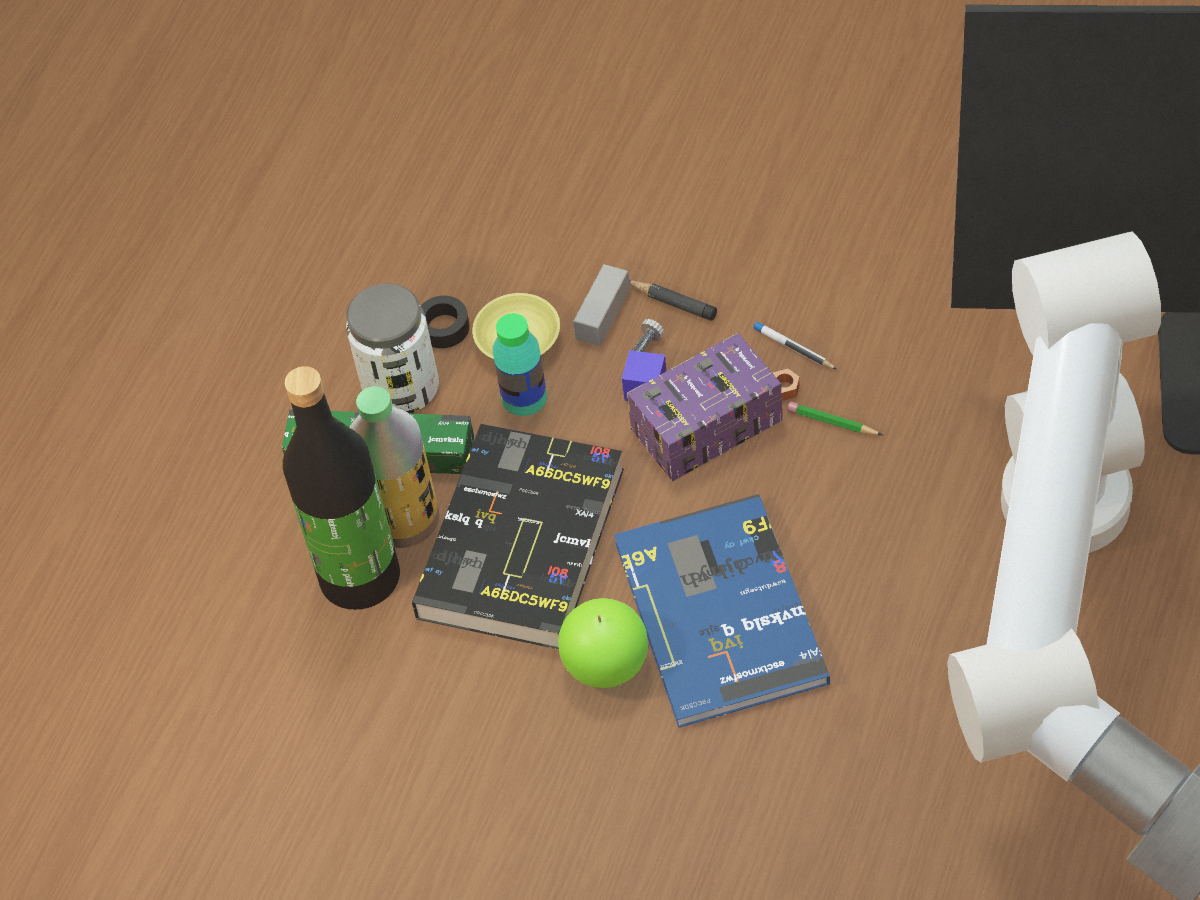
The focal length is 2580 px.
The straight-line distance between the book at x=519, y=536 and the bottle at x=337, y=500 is 21 cm.
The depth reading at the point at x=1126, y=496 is 233 cm.
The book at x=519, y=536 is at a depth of 236 cm.
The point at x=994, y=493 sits 238 cm from the camera.
